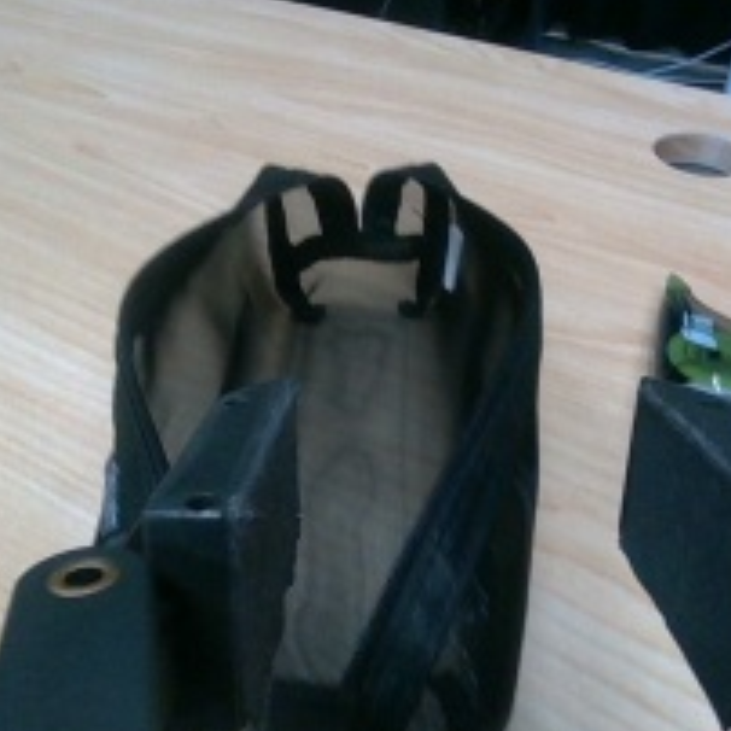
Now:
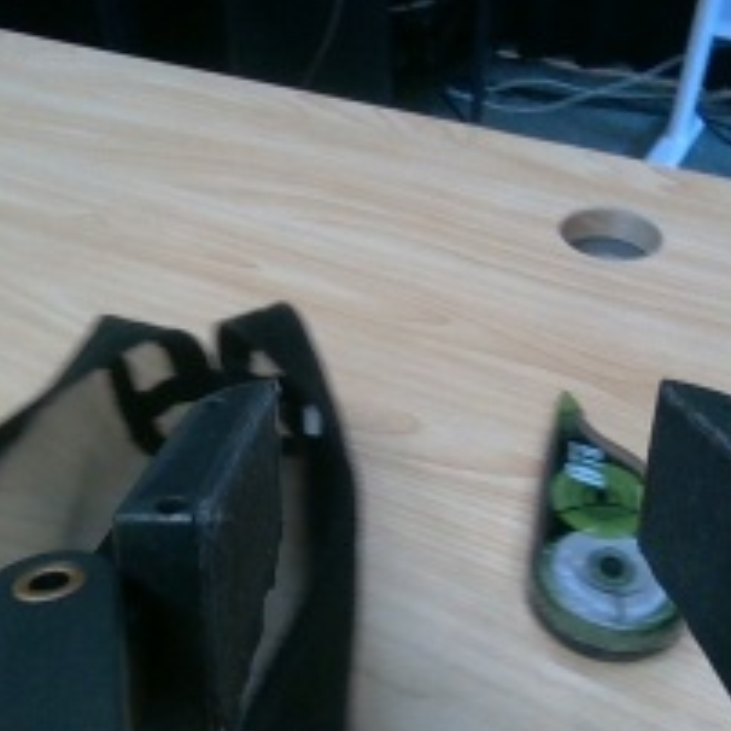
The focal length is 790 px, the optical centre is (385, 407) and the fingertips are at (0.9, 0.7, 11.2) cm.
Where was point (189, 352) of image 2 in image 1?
[340, 205]
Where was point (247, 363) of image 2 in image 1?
[394, 218]
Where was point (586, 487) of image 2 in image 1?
[700, 348]
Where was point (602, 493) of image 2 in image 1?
[715, 353]
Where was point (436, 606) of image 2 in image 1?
[562, 441]
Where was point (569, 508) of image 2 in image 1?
[686, 362]
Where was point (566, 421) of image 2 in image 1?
[676, 298]
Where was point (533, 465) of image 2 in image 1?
[642, 336]
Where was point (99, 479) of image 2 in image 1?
[253, 321]
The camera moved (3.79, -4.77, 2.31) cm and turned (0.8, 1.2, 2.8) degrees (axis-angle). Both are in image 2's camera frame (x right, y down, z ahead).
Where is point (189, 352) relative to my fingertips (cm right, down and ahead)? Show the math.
Match in image 1: (340, 205)
Lens distortion: small
Corrected for the turn = (340, 205) rotated by (-0.8, -1.2, -2.8) degrees = (314, 219)
Shift in y = 219 - 352 = -133 px
Pixels from centre = 219 - 407 = -188 px
Depth = (focal length × move down - pixels from centre × move ahead) / shift = (790 × (-4.77) - (-188) × 2.31) / (-133) = (-3768.3 - (-434.28)) / (-133) = -3334.02 / (-133) = 25.1 cm
Right of the camera = (x - centre x) × depth / focal length = (189 - 385) × 25.1 / 790 = -6.2 cm
Down from the camera = (y - centre y) × depth / focal length = (352 - 407) × 25.1 / 790 = -1.7 cm
From the fingertips = (right, down, depth) - fingertips = (-6.2, -1.7, 25.1) - (0.9, 0.7, 11.2) = (-7.1, -2.4, 13.9) cm
Between the fingers? no
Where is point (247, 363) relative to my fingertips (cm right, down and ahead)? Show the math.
Match in image 1: (394, 218)
Lens distortion: small
Corrected for the turn = (394, 218) rotated by (-0.8, -1.2, -2.8) degrees = (369, 230)
Shift in y = 230 - 363 = -133 px
Pixels from centre = 230 - 407 = -177 px
Depth = (focal length × move down - pixels from centre × move ahead) / shift = (790 × (-4.77) - (-177) × 2.31) / (-133) = (-3768.3 - (-408.87)) / (-133) = -3359.43 / (-133) = 25.3 cm
Right of the camera = (x - centre x) × depth / focal length = (247 - 385) × 25.3 / 790 = -4.4 cm
Down from the camera = (y - centre y) × depth / focal length = (363 - 407) × 25.3 / 790 = -1.4 cm
From the fingertips = (right, down, depth) - fingertips = (-4.4, -1.4, 25.3) - (0.9, 0.7, 11.2) = (-5.3, -2.1, 14.1) cm
Between the fingers? no
